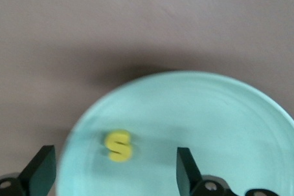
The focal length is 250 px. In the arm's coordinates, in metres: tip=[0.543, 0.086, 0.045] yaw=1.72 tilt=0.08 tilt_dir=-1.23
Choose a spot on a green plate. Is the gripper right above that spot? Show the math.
Green plate: at (236, 129)
Going straight down, the gripper lands at: (124, 131)
Offset right in the picture ≈ 0.091 m
Offset up in the picture ≈ 0.001 m
Picture right, in the arm's axes = (cos(yaw), sin(yaw)) = (cos(1.72), sin(1.72)) = (-0.149, 0.989)
Picture up, in the arm's axes = (-sin(yaw), cos(yaw)) = (-0.989, -0.149)
Move = offset right × picture right + offset up × picture up = 0.091 × (-0.149, 0.989) + 0.001 × (-0.989, -0.149) = (-0.015, 0.090) m
New position = tip + move = (0.543, 0.086) + (-0.015, 0.090) = (0.528, 0.176) m
Distance to move = √((-0.015)² + 0.090²) = 0.091 m
Lined up (within 0.02 m)? 0.091 ≥ 0.02, so no
